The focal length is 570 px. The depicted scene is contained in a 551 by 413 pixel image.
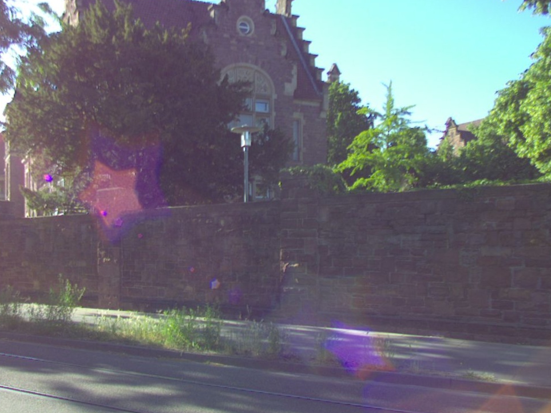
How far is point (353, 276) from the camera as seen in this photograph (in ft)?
33.9

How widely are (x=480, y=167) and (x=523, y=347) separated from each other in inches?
2756

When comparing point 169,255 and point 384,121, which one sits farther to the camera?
point 384,121

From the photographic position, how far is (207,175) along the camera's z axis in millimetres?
19068

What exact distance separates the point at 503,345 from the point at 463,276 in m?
1.18

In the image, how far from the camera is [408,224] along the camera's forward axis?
9951 mm

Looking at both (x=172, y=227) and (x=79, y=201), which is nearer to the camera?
(x=172, y=227)

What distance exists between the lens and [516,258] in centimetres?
926

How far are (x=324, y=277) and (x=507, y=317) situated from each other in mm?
2872

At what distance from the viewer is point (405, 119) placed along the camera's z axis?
161ft

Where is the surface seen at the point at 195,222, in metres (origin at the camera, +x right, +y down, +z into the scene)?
(-1.67, 0.31, 11.87)

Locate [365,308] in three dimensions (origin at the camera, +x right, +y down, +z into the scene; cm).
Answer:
(149, 170, 1019)

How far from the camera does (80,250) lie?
1340cm

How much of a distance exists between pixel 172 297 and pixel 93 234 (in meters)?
2.76

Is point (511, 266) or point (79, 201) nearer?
point (511, 266)

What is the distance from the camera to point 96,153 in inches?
694

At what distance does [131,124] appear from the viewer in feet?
53.4

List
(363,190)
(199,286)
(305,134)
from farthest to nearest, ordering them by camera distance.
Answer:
(305,134)
(199,286)
(363,190)

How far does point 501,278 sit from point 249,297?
14.1ft

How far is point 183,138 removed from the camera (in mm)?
16828

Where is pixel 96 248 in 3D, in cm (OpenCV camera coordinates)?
(-427, 97, 1319)

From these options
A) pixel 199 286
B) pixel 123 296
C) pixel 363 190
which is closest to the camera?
pixel 363 190

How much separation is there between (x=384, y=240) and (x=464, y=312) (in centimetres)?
163
